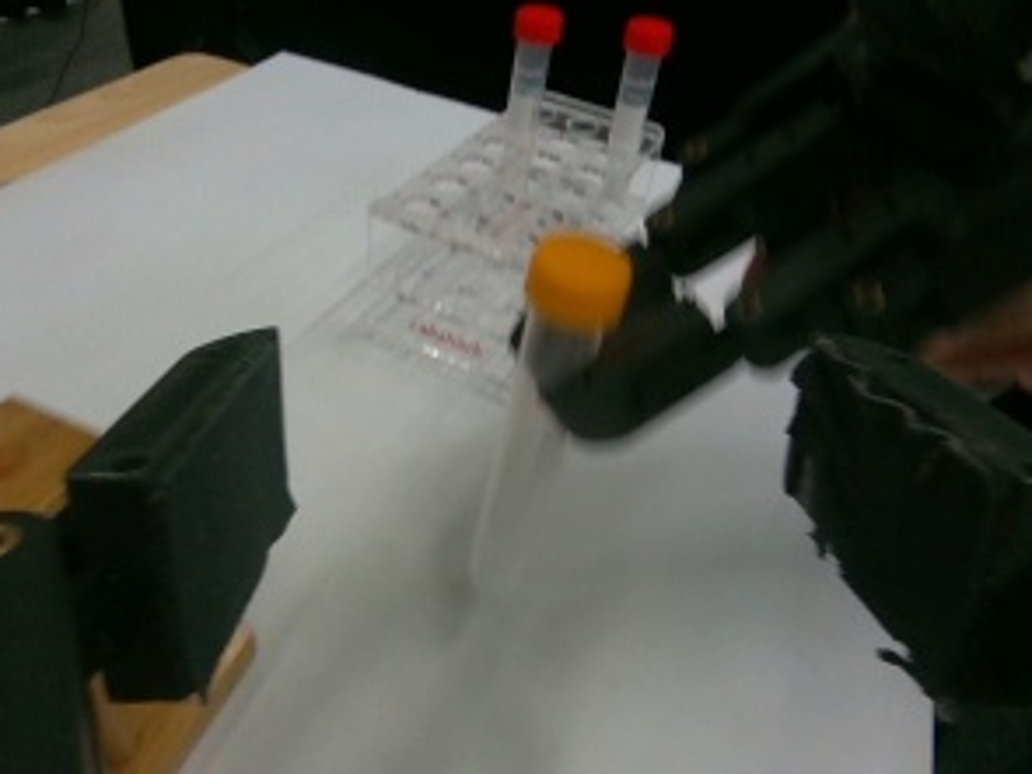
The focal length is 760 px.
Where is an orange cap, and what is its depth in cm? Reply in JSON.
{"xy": [578, 278], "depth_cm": 15.1}
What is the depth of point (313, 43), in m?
1.331
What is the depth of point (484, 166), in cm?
35.8
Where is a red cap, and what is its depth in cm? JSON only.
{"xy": [652, 29], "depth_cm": 35.3}
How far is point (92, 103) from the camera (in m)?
0.561
